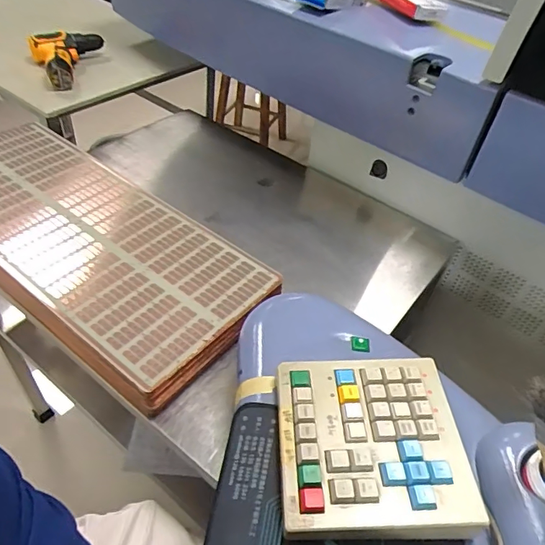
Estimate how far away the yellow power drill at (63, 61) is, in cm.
101.3
